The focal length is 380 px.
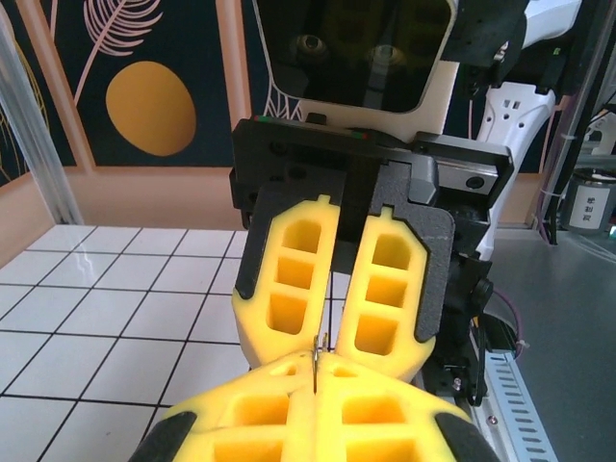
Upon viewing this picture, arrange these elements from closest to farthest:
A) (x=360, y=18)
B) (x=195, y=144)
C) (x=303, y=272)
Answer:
(x=360, y=18) < (x=303, y=272) < (x=195, y=144)

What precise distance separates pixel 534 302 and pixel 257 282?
1.986ft

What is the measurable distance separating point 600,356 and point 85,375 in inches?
26.40

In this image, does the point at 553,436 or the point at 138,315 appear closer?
the point at 553,436

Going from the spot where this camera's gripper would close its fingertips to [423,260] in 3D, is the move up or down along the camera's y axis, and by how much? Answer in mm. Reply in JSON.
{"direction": "up", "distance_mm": 26}

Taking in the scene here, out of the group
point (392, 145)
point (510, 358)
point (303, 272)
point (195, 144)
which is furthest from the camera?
point (195, 144)

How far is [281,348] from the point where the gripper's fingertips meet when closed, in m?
0.01

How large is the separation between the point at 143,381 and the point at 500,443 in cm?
42.1

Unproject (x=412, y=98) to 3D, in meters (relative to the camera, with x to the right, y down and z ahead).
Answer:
(0.032, -0.040, 0.113)

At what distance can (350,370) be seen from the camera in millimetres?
81

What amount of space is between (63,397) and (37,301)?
8.62 inches

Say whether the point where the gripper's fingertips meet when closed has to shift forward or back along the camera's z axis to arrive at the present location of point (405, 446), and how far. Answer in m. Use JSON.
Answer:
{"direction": "back", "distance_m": 0.034}

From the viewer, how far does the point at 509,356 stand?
49.8 centimetres

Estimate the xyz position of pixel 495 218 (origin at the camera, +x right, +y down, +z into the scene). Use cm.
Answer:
(21.3, -1.6, 42.7)

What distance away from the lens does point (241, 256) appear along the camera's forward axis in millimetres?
705

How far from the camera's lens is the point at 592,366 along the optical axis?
18.96 inches

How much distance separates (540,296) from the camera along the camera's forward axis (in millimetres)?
592

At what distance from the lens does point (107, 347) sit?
0.53 meters

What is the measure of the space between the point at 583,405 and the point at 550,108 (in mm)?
341

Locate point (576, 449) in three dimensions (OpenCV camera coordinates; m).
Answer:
(0.284, 0.227, 0.397)

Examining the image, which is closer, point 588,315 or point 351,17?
point 351,17

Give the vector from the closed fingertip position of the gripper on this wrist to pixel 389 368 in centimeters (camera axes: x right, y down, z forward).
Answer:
(2.0, 0.1, 0.6)

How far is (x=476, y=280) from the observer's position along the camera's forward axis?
425 mm

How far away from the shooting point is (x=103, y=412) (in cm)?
44.2

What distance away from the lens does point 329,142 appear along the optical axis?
12.9cm

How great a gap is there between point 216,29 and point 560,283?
28.21 inches

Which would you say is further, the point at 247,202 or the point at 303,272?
the point at 247,202
